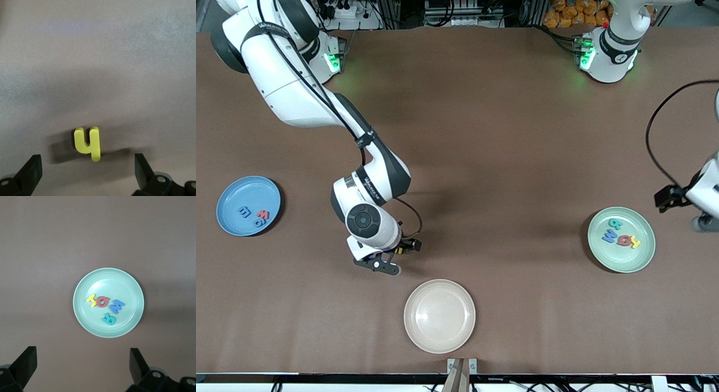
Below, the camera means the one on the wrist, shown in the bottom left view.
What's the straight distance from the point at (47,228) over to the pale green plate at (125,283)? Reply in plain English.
Straight line: 0.282 m.
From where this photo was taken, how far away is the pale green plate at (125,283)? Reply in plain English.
0.452 m from the camera.
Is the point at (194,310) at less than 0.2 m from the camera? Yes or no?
No.
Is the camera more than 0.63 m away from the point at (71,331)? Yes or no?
No.
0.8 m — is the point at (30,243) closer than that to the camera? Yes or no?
Yes.
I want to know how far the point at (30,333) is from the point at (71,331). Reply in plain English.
roughly 0.137 m
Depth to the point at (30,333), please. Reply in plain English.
It's roughly 0.505 m from the lens.
